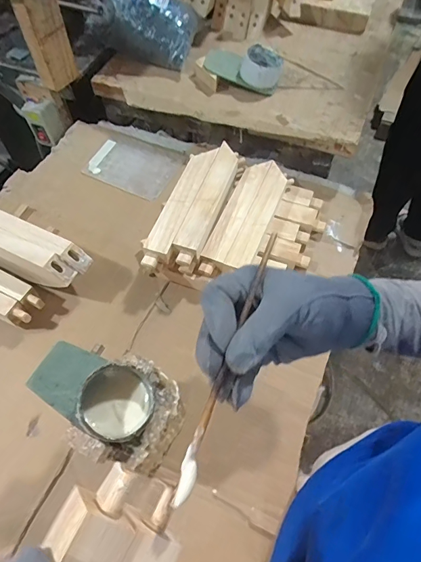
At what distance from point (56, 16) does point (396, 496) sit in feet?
3.228

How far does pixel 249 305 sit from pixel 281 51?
3.078 ft

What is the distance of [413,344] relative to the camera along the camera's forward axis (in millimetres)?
316

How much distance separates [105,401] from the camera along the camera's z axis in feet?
1.500

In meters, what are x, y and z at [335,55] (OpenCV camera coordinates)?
(0.306, -0.553, 0.956)

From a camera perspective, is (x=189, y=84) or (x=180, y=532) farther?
(x=189, y=84)

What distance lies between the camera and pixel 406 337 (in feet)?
1.018

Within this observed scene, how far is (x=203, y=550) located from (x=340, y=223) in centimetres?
60.1

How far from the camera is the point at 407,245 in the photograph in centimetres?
155.2

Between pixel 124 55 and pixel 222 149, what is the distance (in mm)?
422

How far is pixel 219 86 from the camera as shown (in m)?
0.876

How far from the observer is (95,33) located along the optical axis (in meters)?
0.974

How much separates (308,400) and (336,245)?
0.305 m

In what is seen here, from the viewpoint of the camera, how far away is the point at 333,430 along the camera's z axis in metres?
1.251

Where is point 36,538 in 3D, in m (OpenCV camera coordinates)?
(-0.228, 0.337, 0.511)

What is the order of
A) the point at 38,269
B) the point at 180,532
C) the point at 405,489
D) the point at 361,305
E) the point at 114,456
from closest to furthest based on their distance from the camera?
the point at 405,489
the point at 361,305
the point at 114,456
the point at 180,532
the point at 38,269

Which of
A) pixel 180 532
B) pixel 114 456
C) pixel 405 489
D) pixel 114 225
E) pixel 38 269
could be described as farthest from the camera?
pixel 114 225

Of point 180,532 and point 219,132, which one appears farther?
point 219,132

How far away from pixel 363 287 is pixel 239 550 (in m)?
0.417

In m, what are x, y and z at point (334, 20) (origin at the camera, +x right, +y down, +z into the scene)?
(0.336, -0.709, 1.064)

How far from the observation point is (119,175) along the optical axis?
87.4 cm

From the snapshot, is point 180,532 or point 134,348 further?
point 134,348

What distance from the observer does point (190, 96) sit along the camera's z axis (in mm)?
886
